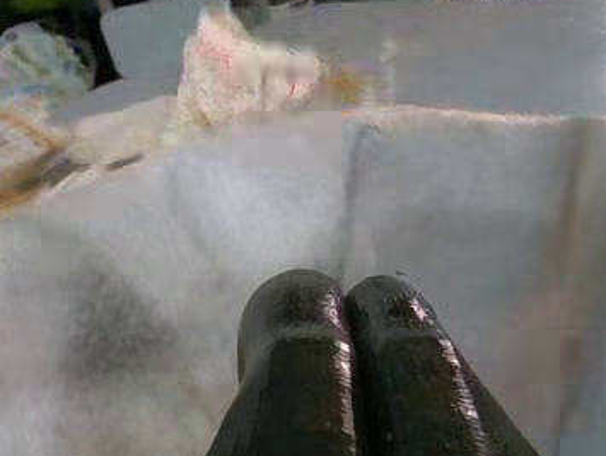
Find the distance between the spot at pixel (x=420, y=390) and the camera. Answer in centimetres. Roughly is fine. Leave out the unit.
7
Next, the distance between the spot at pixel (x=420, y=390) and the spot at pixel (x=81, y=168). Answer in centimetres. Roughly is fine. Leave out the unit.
39
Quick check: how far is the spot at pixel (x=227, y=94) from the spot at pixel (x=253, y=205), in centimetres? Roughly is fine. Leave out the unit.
23
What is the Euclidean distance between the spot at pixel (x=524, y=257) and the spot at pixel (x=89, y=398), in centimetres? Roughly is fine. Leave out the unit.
7
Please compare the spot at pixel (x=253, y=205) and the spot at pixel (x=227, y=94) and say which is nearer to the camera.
spot at pixel (x=253, y=205)
